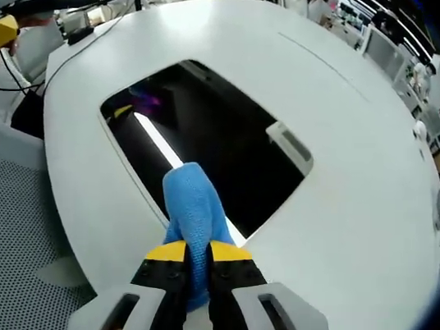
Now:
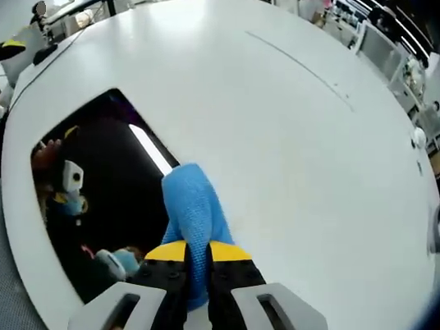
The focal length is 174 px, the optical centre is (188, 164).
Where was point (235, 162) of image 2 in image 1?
[302, 119]
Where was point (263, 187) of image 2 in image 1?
[322, 137]
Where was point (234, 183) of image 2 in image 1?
[305, 132]
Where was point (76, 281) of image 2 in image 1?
hidden
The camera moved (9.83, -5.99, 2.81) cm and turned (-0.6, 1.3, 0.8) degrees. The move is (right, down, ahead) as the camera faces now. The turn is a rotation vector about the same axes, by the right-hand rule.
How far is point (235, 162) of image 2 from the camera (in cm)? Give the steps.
In image 1: (302, 119)
Lens distortion: too large to triangulate
Estimated depth ~ 15.9 cm
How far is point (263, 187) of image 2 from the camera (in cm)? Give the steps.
In image 1: (322, 137)
Lens distortion: too large to triangulate
Estimated depth ~ 14.9 cm
